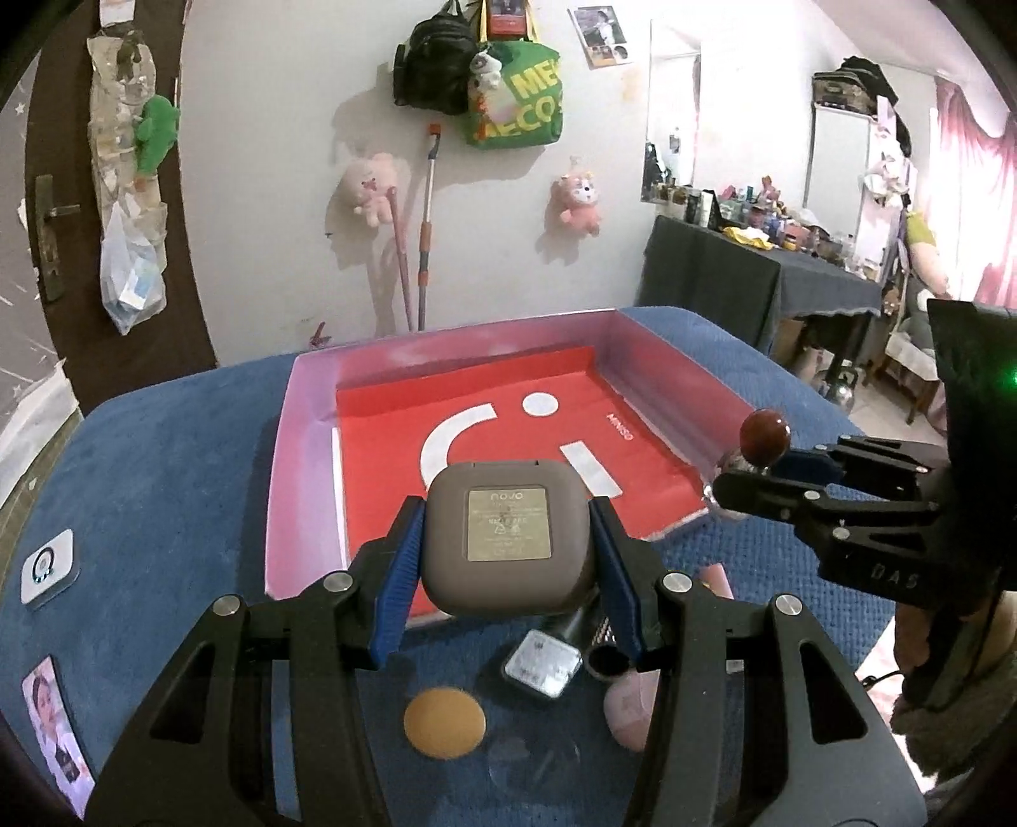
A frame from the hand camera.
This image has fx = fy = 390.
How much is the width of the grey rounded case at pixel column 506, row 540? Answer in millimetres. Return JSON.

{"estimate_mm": 45}

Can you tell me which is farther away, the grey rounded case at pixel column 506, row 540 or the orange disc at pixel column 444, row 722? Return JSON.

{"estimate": "orange disc"}

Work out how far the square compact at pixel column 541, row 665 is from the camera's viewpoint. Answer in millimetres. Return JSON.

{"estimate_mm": 157}

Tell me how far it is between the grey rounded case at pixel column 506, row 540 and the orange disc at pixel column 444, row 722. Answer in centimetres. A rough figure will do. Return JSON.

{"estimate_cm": 11}

